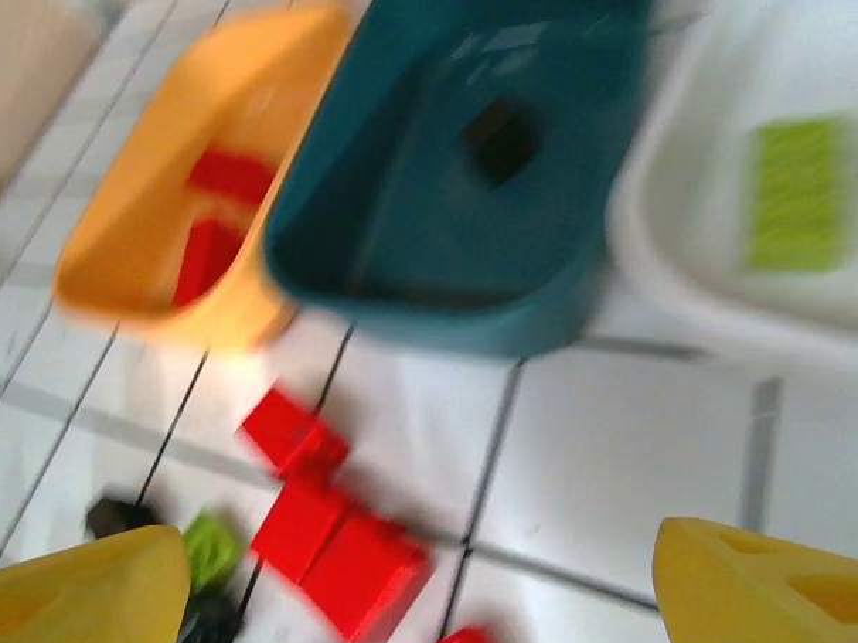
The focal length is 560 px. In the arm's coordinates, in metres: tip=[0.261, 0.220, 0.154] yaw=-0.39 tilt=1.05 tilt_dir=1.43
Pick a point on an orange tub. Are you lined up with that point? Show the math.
Orange tub: pixel (242, 92)
Where the gripper would land, going straight down: (572, 617)
Offset right in the picture: about -0.184 m
Offset up in the picture: about 0.375 m
Picture right, in the arm's axes = (cos(yaw), sin(yaw)) = (cos(-0.39), sin(-0.39)) = (0.925, -0.380)
Picture up, in the arm's axes = (-sin(yaw), cos(yaw)) = (0.380, 0.925)
Move = offset right * picture right + offset up * picture up = -0.184 * (0.925, -0.380) + 0.375 * (0.380, 0.925) = (-0.028, 0.417) m
New position = tip + move = (0.261, 0.220) + (-0.028, 0.417) = (0.233, 0.637) m
Length of the move = sqrt((-0.028)^2 + 0.417^2) = 0.418 m
Lined up (within 0.02 m)? 0.418 >= 0.02, so no
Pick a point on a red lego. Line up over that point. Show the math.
Red lego: pixel (299, 445)
Where the gripper would land, going straight down: (572, 617)
Offset right in the picture: about -0.105 m
Offset up in the picture: about 0.075 m
Picture right, in the arm's axes = (cos(yaw), sin(yaw)) = (cos(-0.39), sin(-0.39)) = (0.925, -0.380)
Picture up, in the arm's axes = (-sin(yaw), cos(yaw)) = (0.380, 0.925)
Move = offset right * picture right + offset up * picture up = -0.105 * (0.925, -0.380) + 0.075 * (0.380, 0.925) = (-0.069, 0.109) m
New position = tip + move = (0.261, 0.220) + (-0.069, 0.109) = (0.192, 0.329) m
Length of the move = sqrt((-0.069)^2 + 0.109^2) = 0.129 m
Lined up before moving (within 0.02 m)? 0.129 >= 0.02, so no
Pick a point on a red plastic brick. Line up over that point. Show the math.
Red plastic brick: pixel (239, 177)
Where the gripper would land, going straight down: (572, 617)
Offset right in the picture: about -0.170 m
Offset up in the picture: about 0.275 m
Picture right, in the arm's axes = (cos(yaw), sin(yaw)) = (cos(-0.39), sin(-0.39)) = (0.925, -0.380)
Picture up, in the arm's axes = (-sin(yaw), cos(yaw)) = (0.380, 0.925)
Move = offset right * picture right + offset up * picture up = -0.170 * (0.925, -0.380) + 0.275 * (0.380, 0.925) = (-0.053, 0.319) m
New position = tip + move = (0.261, 0.220) + (-0.053, 0.319) = (0.208, 0.539) m
Length of the move = sqrt((-0.053)^2 + 0.319^2) = 0.323 m
Lined up before moving (within 0.02 m)? 0.323 >= 0.02, so no
